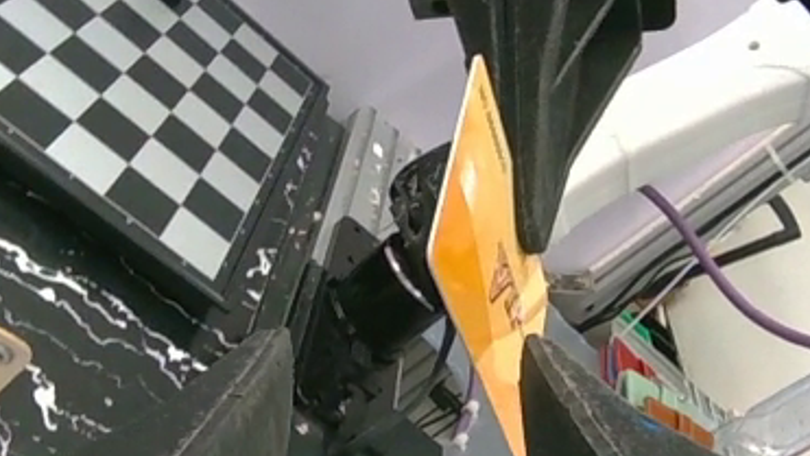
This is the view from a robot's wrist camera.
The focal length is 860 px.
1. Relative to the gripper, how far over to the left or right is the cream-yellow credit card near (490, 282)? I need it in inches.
0.7 in to the right.
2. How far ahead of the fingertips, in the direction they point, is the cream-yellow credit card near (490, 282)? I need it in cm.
2.5 cm.
